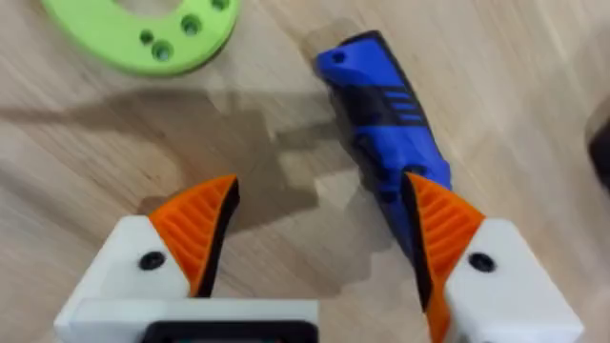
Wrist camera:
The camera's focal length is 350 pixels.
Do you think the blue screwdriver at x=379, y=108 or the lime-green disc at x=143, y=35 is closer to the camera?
The lime-green disc is closer to the camera.
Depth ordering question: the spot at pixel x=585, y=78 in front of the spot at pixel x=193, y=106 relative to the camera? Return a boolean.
False
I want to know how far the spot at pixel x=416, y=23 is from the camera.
The depth is 24.2 centimeters.
